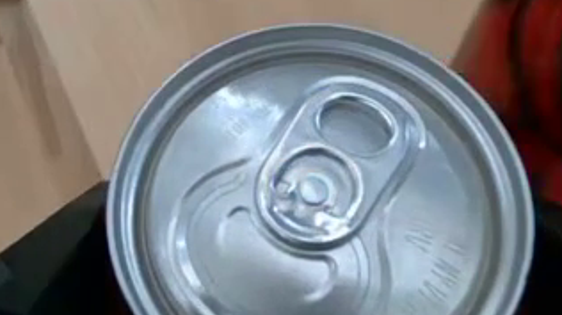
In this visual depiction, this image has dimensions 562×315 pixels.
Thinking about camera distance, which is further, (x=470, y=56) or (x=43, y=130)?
(x=43, y=130)

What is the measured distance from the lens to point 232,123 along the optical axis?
8.7cm

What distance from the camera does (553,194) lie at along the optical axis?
0.11 m

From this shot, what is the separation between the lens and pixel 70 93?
22.6cm

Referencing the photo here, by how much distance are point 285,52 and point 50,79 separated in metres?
0.36

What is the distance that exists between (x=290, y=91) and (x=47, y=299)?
4.5 cm

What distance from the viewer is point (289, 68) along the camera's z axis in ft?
0.30

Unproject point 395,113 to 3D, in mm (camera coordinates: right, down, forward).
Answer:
(17, -7, 87)

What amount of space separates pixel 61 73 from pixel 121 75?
0.03 meters

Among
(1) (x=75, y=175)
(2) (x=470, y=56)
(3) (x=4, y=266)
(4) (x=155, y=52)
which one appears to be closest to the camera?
(3) (x=4, y=266)

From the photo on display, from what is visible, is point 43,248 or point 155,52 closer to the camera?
point 43,248

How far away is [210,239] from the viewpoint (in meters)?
0.08

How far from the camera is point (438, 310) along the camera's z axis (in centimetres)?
7.7

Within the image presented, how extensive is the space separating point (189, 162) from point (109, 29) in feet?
0.58

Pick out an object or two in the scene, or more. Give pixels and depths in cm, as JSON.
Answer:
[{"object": "red canned beverage", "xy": [321, 203], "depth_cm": 8.0}]

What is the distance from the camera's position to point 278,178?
0.08 metres

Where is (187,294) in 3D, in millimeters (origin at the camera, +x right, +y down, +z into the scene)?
(-12, 18, 77)

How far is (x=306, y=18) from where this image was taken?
0.25 meters
